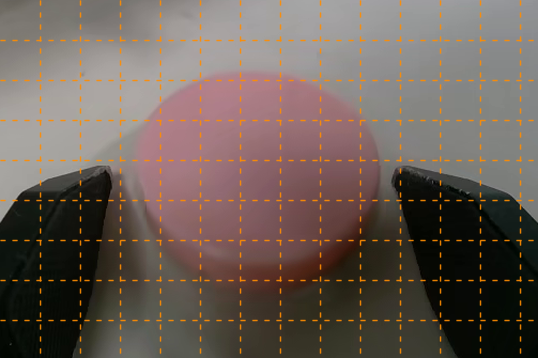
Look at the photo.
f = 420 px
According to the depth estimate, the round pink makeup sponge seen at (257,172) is 84 mm from the camera.
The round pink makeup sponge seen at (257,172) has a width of 49 mm.
